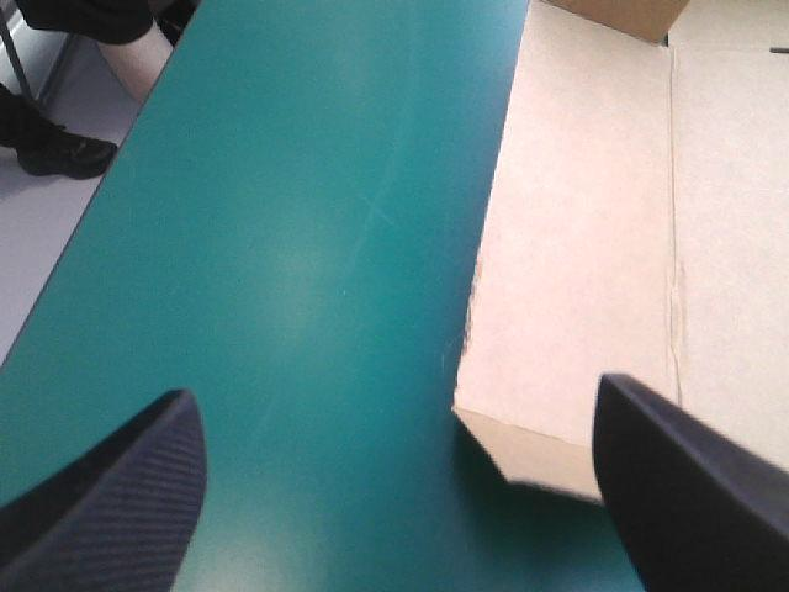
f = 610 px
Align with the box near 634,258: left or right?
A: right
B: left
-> A
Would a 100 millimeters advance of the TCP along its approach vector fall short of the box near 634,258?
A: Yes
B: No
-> A
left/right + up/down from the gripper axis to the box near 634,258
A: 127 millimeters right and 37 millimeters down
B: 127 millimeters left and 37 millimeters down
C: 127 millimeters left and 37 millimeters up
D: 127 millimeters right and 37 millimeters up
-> A
